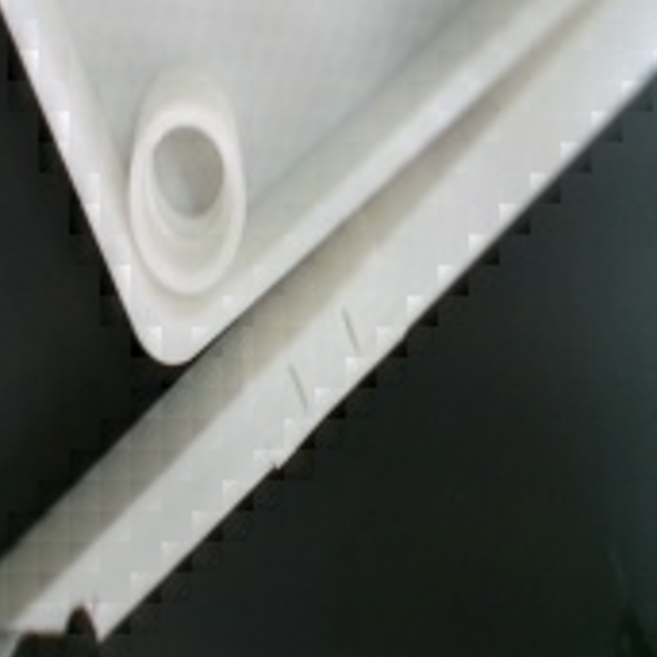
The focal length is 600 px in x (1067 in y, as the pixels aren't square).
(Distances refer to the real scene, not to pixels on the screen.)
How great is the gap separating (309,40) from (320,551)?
0.398 feet

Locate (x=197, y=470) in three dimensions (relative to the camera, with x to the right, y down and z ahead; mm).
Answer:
(-44, 27, 203)

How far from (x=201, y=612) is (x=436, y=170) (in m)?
0.142

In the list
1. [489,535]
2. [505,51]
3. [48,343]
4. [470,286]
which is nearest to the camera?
[505,51]

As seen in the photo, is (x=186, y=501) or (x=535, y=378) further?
(x=535, y=378)

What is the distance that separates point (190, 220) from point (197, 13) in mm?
37

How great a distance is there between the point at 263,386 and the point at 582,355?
0.460 feet

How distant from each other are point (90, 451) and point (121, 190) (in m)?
0.072

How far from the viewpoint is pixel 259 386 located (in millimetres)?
200

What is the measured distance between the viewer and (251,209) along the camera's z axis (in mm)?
205

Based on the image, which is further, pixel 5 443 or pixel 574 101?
pixel 5 443

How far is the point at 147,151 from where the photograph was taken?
172 mm

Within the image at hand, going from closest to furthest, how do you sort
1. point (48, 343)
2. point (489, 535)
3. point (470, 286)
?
1. point (48, 343)
2. point (470, 286)
3. point (489, 535)

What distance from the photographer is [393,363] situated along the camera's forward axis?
0.788ft

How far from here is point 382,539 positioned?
262mm

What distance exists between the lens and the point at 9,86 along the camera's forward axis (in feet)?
0.616

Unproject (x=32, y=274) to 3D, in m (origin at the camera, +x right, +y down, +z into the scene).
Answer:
(-0.099, -0.010, 0.204)

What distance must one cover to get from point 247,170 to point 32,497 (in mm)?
107

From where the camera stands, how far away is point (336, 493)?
0.824ft

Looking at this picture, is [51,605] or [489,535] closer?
[51,605]

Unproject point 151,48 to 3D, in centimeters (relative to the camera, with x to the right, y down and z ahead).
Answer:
(-5.5, -4.9, 19.0)

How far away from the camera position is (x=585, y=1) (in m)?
0.190

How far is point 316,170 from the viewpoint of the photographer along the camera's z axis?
0.653ft
